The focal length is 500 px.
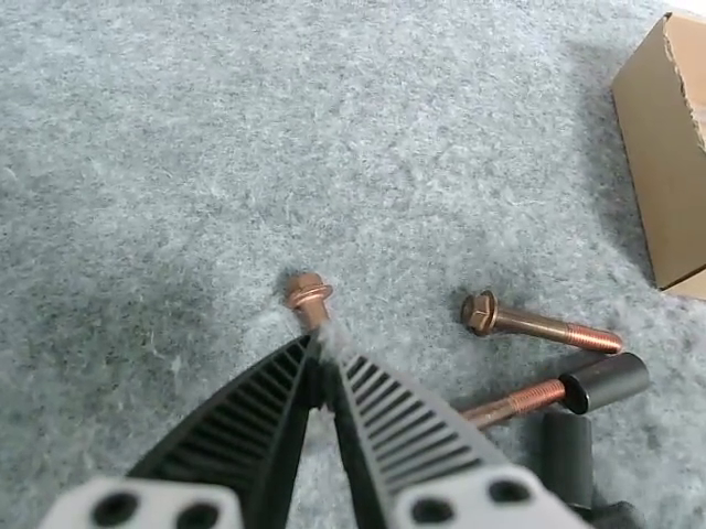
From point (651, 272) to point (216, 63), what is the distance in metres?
0.244

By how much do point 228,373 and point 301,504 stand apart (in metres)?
0.054

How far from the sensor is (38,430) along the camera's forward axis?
17.2 cm

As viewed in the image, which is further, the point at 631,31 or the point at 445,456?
the point at 631,31

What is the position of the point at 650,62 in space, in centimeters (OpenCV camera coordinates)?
(16.7, -11.3, 28.1)

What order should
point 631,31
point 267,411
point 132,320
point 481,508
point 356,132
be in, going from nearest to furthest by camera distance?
point 481,508 → point 267,411 → point 132,320 → point 356,132 → point 631,31

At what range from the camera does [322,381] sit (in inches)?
4.93

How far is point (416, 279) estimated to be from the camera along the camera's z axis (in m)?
0.222

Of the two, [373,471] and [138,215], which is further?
[138,215]

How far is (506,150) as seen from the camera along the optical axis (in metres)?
0.267

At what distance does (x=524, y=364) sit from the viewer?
0.212 metres

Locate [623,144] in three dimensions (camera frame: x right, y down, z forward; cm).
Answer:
(15.3, -6.7, 28.4)

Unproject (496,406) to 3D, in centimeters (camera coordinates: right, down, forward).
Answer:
(5.5, 5.5, 19.2)

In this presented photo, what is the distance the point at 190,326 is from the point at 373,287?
3.04 inches

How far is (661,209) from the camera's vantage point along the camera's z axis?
0.819 ft

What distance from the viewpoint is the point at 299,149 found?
24.5 cm

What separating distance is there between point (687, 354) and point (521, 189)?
10.7 centimetres

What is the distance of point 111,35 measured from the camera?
258 millimetres

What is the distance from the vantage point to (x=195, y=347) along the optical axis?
19.3 cm

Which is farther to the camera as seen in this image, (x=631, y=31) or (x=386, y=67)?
(x=631, y=31)

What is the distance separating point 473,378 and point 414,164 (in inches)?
4.31

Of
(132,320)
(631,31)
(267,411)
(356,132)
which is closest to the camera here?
(267,411)

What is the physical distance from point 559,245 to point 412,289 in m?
0.081
